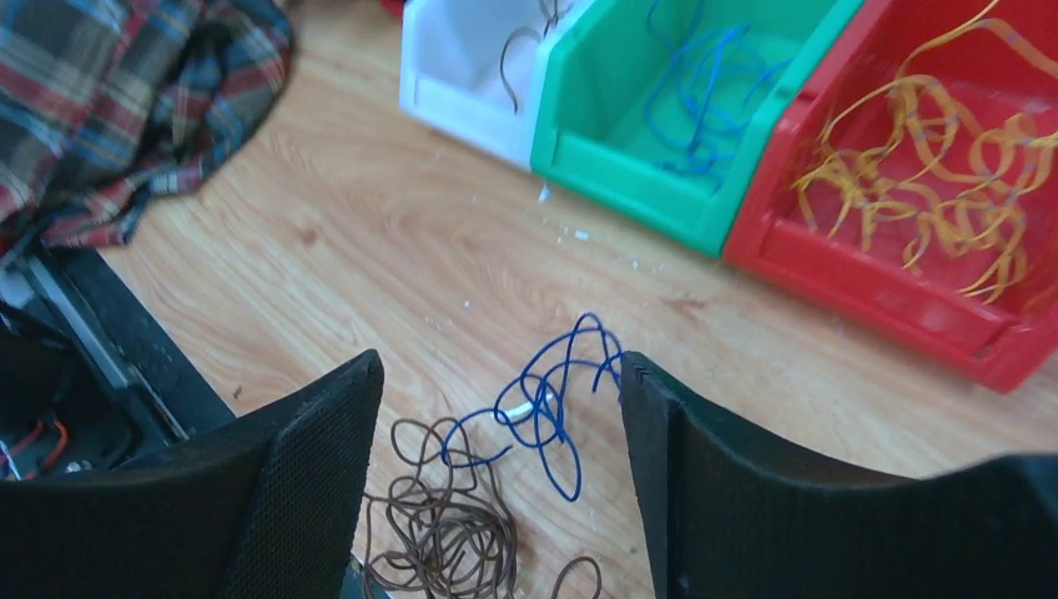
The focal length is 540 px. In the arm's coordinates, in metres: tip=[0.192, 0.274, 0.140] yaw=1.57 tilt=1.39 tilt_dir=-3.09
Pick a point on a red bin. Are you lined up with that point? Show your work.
Red bin: at (993, 337)
Spot straight below the gripper: (585, 464)
Gap right in the image ≈ 0.163 m
Gap up in the image ≈ 0.029 m
Image right, in the arm's axes = (cos(yaw), sin(yaw)) = (cos(1.57), sin(1.57)) = (0.001, 1.000)
Image up, in the arm's axes = (-sin(yaw), cos(yaw)) = (-1.000, 0.001)
Move = gap right * image right + gap up * image up = 0.163 * (0.001, 1.000) + 0.029 * (-1.000, 0.001) = (-0.029, 0.163) m
Target = tip + move = (0.192, 0.274) + (-0.029, 0.163) = (0.163, 0.437) m
Distance to move = sqrt((-0.029)^2 + 0.163^2) = 0.166 m
Lined up (within 0.02 m)? 0.166 >= 0.02, so no
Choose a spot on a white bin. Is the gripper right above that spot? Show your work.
White bin: at (457, 30)
Spot straight below the gripper: (585, 464)
Gap right in the image ≈ -0.064 m
Gap up in the image ≈ 0.278 m
Image right, in the arm's axes = (cos(yaw), sin(yaw)) = (cos(1.57), sin(1.57)) = (0.001, 1.000)
Image up, in the arm's axes = (-sin(yaw), cos(yaw)) = (-1.000, 0.001)
Move = gap right * image right + gap up * image up = -0.064 * (0.001, 1.000) + 0.278 * (-1.000, 0.001) = (-0.278, -0.064) m
Target = tip + move = (0.192, 0.274) + (-0.278, -0.064) = (-0.086, 0.210) m
Distance to move = sqrt((-0.278)^2 + (-0.064)^2) = 0.285 m
Lined up (within 0.02 m)? 0.285 >= 0.02, so no
